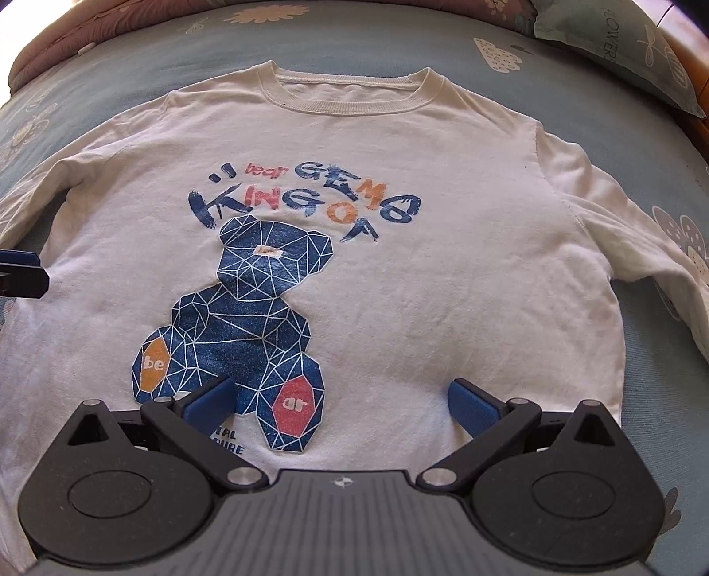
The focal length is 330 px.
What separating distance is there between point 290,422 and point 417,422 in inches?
2.21

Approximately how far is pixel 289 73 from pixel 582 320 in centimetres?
32.8

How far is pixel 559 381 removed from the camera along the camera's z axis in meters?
0.14

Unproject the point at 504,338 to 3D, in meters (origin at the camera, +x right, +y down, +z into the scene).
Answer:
(0.081, 0.017, 0.152)

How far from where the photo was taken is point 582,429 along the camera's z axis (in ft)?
0.23

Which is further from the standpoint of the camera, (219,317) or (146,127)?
(146,127)

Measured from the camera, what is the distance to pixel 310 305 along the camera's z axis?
0.16 m

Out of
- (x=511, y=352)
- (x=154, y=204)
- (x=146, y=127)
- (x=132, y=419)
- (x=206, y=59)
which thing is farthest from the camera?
(x=206, y=59)

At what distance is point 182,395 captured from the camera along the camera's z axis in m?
0.14

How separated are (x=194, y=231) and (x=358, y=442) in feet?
0.50

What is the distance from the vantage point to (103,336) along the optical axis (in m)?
0.15

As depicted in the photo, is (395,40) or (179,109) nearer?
(179,109)

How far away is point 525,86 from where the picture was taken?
284 millimetres

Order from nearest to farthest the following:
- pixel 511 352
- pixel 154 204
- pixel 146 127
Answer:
pixel 511 352
pixel 154 204
pixel 146 127

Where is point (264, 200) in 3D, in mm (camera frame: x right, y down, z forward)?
(-50, -65, 193)

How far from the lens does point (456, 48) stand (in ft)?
1.05

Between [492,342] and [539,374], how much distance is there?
3.1 cm

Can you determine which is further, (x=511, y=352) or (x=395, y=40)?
(x=395, y=40)

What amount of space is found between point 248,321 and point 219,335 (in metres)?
0.02

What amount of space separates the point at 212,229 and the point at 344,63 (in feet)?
0.80

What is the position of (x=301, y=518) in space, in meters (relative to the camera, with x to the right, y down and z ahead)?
(-0.007, 0.036, 0.046)

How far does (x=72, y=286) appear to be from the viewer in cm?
16.8

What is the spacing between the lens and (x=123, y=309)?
0.532 ft
